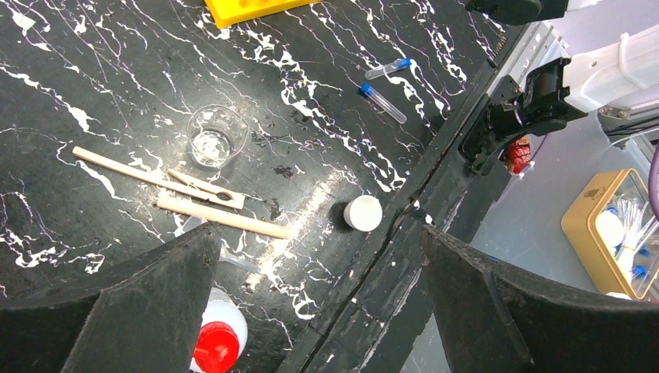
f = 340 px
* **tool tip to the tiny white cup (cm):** 27.7
